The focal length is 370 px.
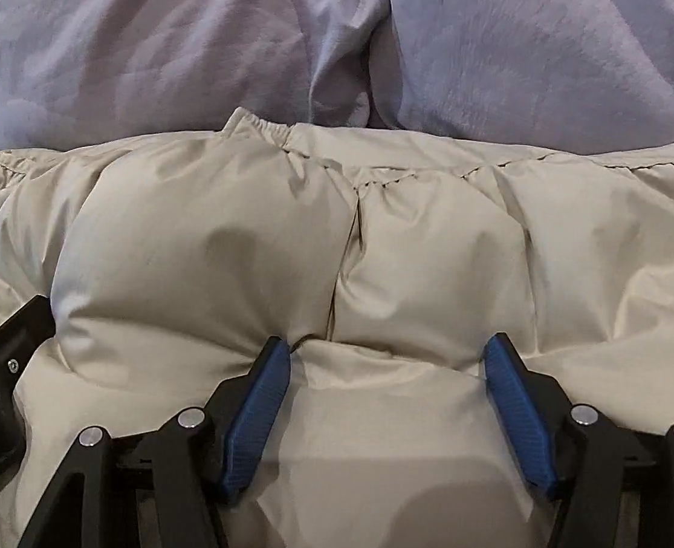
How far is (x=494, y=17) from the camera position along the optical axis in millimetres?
128

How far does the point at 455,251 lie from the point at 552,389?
5.1 cm

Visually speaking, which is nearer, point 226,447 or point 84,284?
point 226,447

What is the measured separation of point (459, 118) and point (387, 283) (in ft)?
0.378

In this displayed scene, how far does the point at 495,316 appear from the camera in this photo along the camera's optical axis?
0.360 feet

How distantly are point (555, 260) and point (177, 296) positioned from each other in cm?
11.5

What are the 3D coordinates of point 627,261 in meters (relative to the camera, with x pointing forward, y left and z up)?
(0.096, -0.095, 0.002)

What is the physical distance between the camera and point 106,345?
0.319 ft

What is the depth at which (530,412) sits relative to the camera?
0.075m

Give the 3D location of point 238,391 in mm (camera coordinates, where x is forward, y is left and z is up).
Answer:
(89, 25, -30)

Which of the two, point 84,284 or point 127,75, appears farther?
point 127,75

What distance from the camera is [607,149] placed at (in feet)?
0.455

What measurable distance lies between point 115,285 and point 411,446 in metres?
0.094

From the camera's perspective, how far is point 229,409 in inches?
3.25

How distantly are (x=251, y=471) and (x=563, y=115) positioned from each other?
0.609ft

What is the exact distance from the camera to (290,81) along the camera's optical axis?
0.661 ft

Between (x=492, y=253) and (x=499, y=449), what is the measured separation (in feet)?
0.195

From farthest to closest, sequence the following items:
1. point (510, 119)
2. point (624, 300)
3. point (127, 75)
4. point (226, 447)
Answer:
point (127, 75)
point (510, 119)
point (624, 300)
point (226, 447)

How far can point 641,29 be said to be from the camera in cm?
9.7

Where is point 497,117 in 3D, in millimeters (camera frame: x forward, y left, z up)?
(161, -78, 78)

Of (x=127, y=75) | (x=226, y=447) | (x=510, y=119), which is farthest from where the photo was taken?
(x=127, y=75)

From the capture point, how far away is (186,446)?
0.069 m
